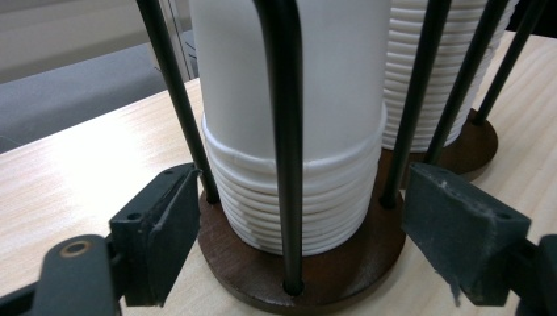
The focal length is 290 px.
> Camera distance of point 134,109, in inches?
Close to 9.9in.
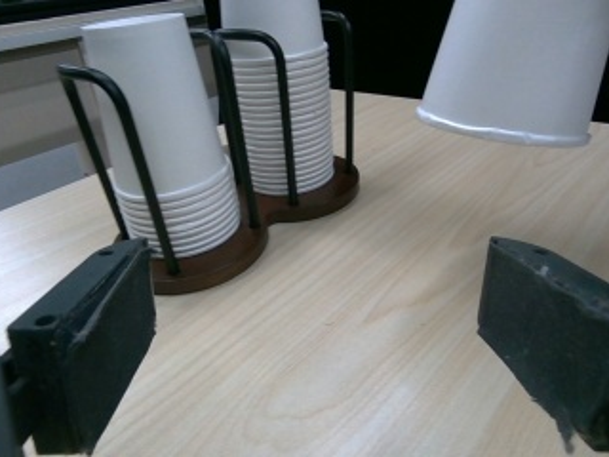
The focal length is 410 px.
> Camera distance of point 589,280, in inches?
Close to 3.0in.
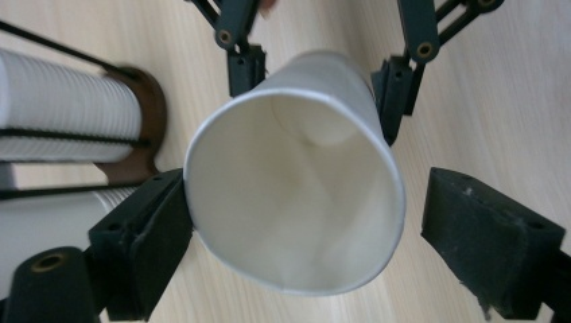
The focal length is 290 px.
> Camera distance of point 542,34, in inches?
Close to 6.6in.
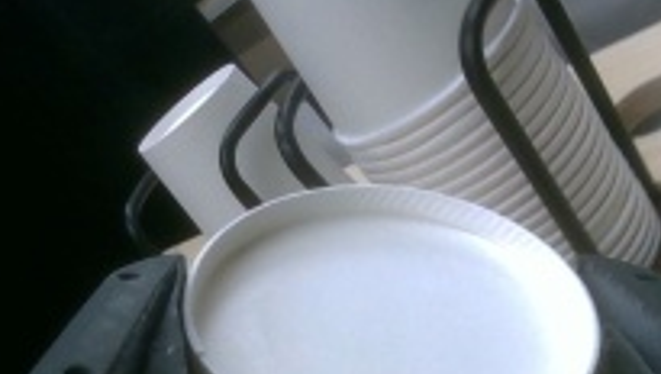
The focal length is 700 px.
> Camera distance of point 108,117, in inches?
Close to 51.2in.
